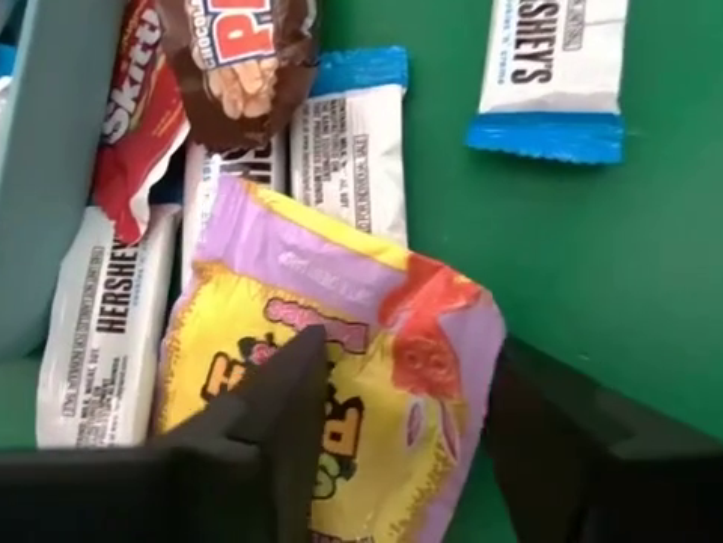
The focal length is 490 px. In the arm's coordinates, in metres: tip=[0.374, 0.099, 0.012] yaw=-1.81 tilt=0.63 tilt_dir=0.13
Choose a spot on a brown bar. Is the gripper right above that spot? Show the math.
Brown bar: pixel (235, 55)
Where the gripper would land: (392, 354)
Offset right in the image ≈ -0.030 m
Offset up in the image ≈ 0.064 m
Image right, in the arm's axes = (cos(yaw), sin(yaw)) = (cos(-1.81), sin(-1.81)) = (-0.237, -0.972)
Image up, in the arm's axes = (-sin(yaw), cos(yaw)) = (0.972, -0.237)
Move = offset right × image right + offset up × image up = -0.030 × (-0.237, -0.972) + 0.064 × (0.972, -0.237) = (0.069, 0.014) m
Target = tip + move = (0.374, 0.099) + (0.069, 0.014) = (0.443, 0.113) m
Length of the move = √(0.069² + 0.014²) = 0.070 m
Lined up (within 0.02 m)? 0.070 ≥ 0.02, so no
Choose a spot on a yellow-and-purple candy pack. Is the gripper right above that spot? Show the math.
Yellow-and-purple candy pack: pixel (381, 377)
Where the gripper would land: (392, 354)
Offset right in the image ≈ -0.001 m
Offset up in the image ≈ -0.005 m
Image right, in the arm's axes = (cos(yaw), sin(yaw)) = (cos(-1.81), sin(-1.81)) = (-0.237, -0.972)
Image up, in the arm's axes = (-sin(yaw), cos(yaw)) = (0.972, -0.237)
Move = offset right × image right + offset up × image up = -0.001 × (-0.237, -0.972) + (-0.005) × (0.972, -0.237) = (-0.005, 0.002) m
Target = tip + move = (0.374, 0.099) + (-0.005, 0.002) = (0.369, 0.101) m
Length of the move = √((-0.005)² + 0.002²) = 0.005 m
Lined up (within 0.02 m)? 0.005 < 0.02, so yes
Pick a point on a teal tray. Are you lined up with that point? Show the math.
Teal tray: pixel (2, 258)
Where the gripper would land: (392, 354)
Offset right in the image ≈ -0.088 m
Offset up in the image ≈ 0.021 m
Image right, in the arm's axes = (cos(yaw), sin(yaw)) = (cos(-1.81), sin(-1.81)) = (-0.237, -0.972)
Image up, in the arm's axes = (-sin(yaw), cos(yaw)) = (0.972, -0.237)
Move = offset right × image right + offset up × image up = -0.088 × (-0.237, -0.972) + 0.021 × (0.972, -0.237) = (0.041, 0.081) m
Target = tip + move = (0.374, 0.099) + (0.041, 0.081) = (0.415, 0.180) m
Length of the move = √(0.041² + 0.081²) = 0.091 m
Lined up (within 0.02 m)? 0.091 ≥ 0.02, so no
